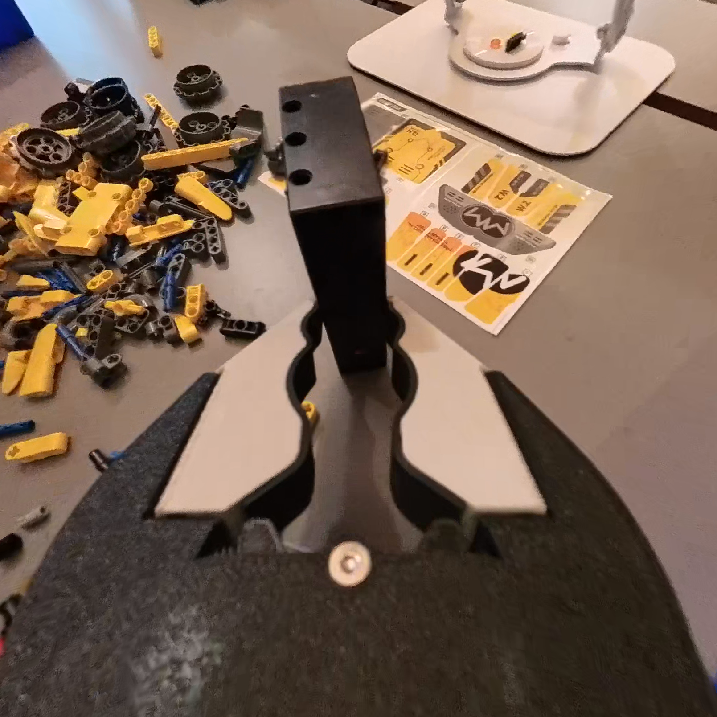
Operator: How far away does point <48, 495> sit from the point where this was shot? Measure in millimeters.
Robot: 165
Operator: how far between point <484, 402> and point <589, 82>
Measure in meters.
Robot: 0.314
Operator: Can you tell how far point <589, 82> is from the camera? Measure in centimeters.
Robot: 25.8
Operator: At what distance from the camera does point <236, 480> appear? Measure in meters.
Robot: 0.070
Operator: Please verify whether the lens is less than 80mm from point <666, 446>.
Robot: Nope
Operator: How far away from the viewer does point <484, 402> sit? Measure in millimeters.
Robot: 87
